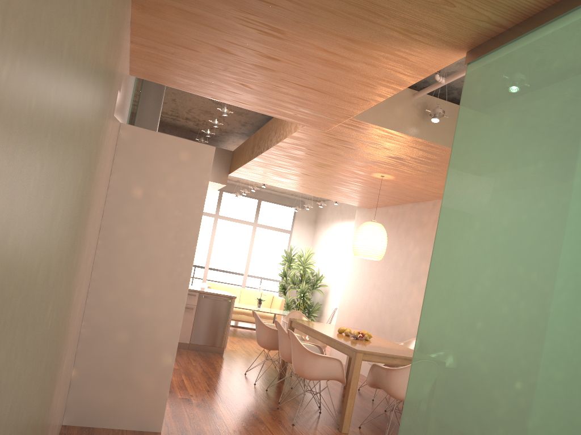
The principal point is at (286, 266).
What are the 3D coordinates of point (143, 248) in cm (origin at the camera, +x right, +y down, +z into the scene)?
(-109, -13, 380)

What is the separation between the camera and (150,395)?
387 cm

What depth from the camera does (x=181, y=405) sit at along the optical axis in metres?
4.68

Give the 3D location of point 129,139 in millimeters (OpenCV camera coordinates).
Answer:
(-1174, -947, 3729)

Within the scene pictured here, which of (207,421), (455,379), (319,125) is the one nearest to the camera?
(455,379)

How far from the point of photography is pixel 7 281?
92 cm

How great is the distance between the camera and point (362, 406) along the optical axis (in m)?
5.96

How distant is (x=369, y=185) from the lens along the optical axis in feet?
22.6

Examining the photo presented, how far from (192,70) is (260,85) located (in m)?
0.46

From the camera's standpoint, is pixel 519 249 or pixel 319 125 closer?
pixel 519 249

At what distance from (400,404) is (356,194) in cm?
320

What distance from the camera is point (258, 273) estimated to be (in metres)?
13.0

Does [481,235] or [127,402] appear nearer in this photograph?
[481,235]

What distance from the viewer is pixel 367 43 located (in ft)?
8.22

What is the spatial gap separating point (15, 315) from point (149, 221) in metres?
2.83

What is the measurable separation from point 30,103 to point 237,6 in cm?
184

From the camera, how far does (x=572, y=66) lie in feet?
5.85

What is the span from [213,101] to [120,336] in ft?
12.4

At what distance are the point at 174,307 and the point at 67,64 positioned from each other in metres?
2.93

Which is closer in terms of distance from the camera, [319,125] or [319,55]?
[319,55]

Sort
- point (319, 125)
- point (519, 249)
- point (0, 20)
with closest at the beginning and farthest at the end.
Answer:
1. point (0, 20)
2. point (519, 249)
3. point (319, 125)

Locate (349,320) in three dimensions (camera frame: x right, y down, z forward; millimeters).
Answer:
(1107, 975, 8894)

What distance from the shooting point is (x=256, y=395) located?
18.2 ft
